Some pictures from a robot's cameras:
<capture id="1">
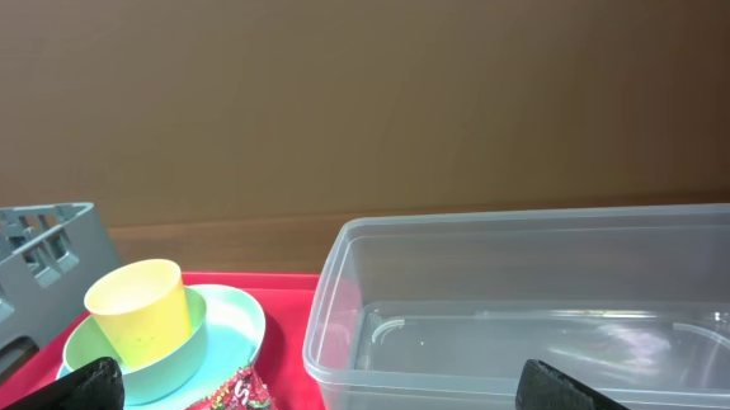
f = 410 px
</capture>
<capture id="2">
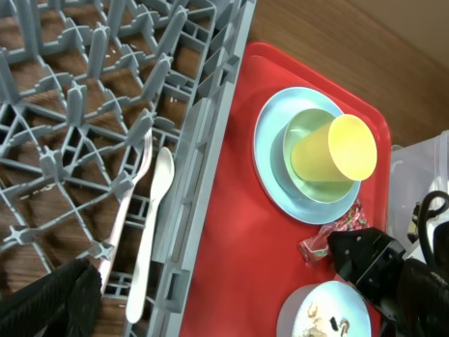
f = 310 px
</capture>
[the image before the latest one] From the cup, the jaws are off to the right as seen in the photo.
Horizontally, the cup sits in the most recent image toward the right.
